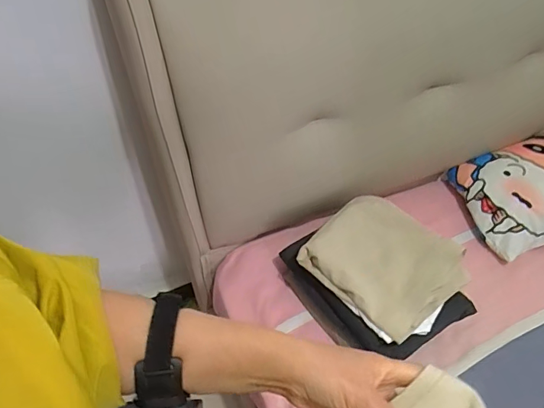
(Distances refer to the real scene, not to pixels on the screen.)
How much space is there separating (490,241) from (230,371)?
3.032ft

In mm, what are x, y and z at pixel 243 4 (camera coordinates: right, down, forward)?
(-57, -408, 904)

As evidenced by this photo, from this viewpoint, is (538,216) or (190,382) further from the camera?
(538,216)

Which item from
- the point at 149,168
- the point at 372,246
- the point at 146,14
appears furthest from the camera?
the point at 149,168

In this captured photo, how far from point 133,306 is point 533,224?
1024mm

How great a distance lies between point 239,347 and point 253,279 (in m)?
0.71

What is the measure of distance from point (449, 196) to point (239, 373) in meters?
1.02

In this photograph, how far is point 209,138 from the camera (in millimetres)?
1004

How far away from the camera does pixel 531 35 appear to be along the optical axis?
1062mm

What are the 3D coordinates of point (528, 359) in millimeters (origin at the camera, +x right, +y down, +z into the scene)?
(533, 323, 917)

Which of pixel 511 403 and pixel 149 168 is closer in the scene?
pixel 511 403

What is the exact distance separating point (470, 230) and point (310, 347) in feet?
3.00

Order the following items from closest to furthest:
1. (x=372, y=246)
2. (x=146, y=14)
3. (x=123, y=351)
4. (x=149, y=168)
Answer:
(x=123, y=351) < (x=146, y=14) < (x=372, y=246) < (x=149, y=168)

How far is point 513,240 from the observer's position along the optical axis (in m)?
1.07

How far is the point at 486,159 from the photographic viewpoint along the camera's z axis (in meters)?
1.21

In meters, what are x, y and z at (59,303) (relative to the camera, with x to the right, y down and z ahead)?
(-0.145, 0.068, 0.301)

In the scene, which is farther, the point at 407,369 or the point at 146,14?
the point at 146,14

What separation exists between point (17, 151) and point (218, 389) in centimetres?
116.0

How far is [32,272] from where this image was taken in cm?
31.0

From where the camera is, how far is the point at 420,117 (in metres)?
1.03

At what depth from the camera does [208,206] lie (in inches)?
41.17

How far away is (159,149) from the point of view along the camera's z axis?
3.330 feet

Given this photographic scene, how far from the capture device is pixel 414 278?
0.85 meters
